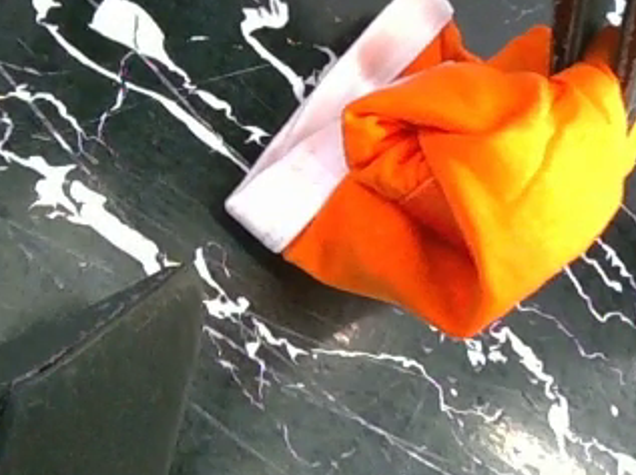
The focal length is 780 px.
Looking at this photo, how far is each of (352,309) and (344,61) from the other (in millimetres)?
72

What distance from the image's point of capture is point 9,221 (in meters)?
0.18

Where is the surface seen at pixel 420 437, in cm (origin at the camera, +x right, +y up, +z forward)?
(2.9, -5.5, 21.8)

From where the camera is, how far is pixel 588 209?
0.581 feet

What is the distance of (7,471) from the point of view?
0.293 ft

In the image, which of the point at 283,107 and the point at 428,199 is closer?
the point at 428,199

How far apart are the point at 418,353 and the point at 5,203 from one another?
4.47 inches

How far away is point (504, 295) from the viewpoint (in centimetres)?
16.8

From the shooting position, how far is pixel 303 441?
199 millimetres

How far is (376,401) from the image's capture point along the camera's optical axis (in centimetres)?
21.3

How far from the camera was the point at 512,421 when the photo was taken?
0.24 meters

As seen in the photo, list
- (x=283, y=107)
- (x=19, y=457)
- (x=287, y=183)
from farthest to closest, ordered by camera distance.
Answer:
(x=283, y=107) > (x=287, y=183) > (x=19, y=457)

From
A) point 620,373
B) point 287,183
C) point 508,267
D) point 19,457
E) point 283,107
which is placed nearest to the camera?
point 19,457

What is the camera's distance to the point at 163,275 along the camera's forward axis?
0.14 m

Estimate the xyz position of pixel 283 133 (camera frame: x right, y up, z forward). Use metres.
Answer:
(-0.009, 0.028, 0.210)

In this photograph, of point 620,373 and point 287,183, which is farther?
point 620,373

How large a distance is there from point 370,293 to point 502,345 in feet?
0.22

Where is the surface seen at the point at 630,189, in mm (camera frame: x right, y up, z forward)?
(129, 20, 308)

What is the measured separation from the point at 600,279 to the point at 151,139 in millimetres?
172

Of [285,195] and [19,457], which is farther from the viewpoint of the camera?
[285,195]

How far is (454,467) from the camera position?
0.728 ft

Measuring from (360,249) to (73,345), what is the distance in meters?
0.09

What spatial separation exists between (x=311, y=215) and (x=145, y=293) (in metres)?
0.07
